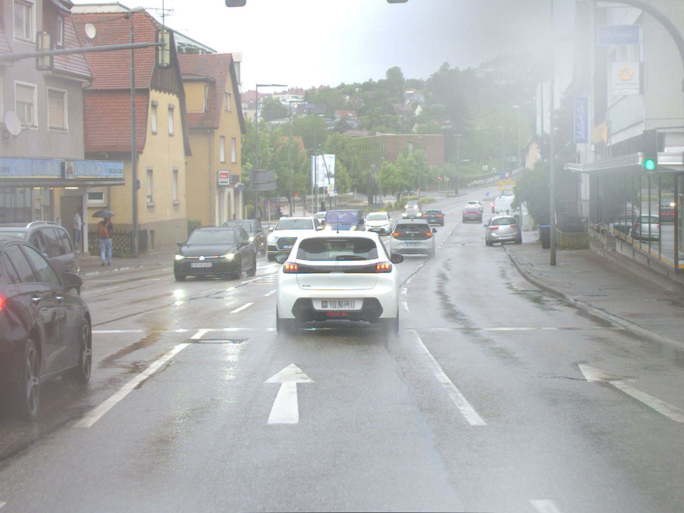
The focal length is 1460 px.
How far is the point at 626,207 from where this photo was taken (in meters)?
46.6

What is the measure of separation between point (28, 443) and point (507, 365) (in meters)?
6.53

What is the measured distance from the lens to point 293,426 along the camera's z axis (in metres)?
10.9

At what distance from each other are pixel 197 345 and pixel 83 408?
675cm

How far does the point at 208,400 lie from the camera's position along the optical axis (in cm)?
1252

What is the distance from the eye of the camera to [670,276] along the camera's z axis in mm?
34057

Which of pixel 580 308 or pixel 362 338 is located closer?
pixel 362 338

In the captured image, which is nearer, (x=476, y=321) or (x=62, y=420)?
(x=62, y=420)

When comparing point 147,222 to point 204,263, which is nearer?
point 204,263

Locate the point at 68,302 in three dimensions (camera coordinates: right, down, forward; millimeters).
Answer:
(-1987, 331, 10654)

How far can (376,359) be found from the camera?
1629 cm

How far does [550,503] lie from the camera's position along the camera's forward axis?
318 inches

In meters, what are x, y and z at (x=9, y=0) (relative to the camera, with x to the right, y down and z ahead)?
(-10.62, -8.11, 46.89)

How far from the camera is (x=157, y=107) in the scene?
209ft

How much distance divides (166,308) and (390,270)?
26.9ft

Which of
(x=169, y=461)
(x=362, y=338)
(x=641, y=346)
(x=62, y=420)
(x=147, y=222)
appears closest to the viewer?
(x=169, y=461)

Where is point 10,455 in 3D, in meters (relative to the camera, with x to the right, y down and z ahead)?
(-2.33, 1.39, 10.31)

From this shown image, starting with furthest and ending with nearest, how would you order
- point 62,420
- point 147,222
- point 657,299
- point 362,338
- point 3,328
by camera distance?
1. point 147,222
2. point 657,299
3. point 362,338
4. point 62,420
5. point 3,328

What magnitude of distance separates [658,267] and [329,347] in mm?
21946

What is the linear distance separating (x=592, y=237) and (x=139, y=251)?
20.3m

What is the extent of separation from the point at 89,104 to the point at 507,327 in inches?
1391

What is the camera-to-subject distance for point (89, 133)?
178 ft

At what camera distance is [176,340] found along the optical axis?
19.0 m
